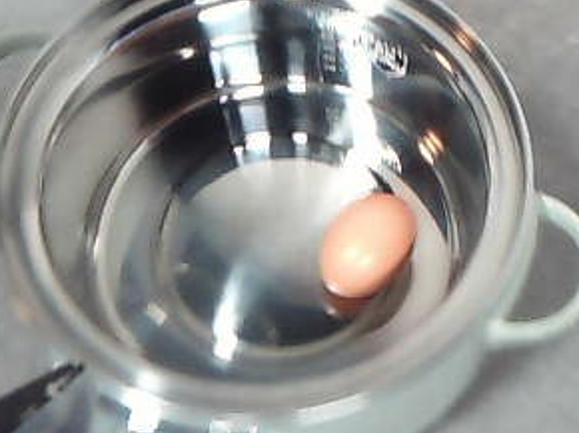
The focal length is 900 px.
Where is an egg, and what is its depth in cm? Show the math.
Pixel: (368, 240)
Opposite edges: (329, 290), (402, 200)
Span in the image = √((402 - 329)² + (290 - 200)²) = 116 px
Real span ≈ 6.1 cm
Depth = focal length × real span / span in the image = 900 × 6.1 / 116 = 47.3 cm
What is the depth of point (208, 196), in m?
0.503
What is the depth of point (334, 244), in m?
0.466
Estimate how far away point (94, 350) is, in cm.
36.0
